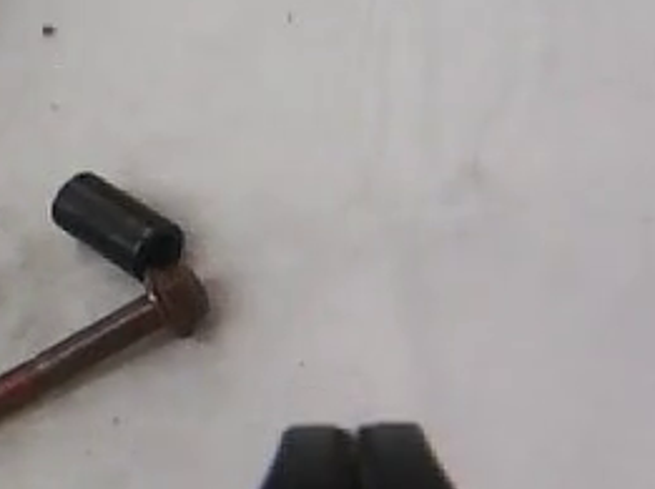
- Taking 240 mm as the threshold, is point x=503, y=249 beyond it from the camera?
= Yes
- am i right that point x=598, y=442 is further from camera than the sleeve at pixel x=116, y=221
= No
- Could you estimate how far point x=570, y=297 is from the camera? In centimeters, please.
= 29.4
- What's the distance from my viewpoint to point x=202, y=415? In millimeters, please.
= 309
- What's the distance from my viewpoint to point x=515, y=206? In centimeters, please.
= 31.1
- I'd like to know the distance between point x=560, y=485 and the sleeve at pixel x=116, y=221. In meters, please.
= 0.133
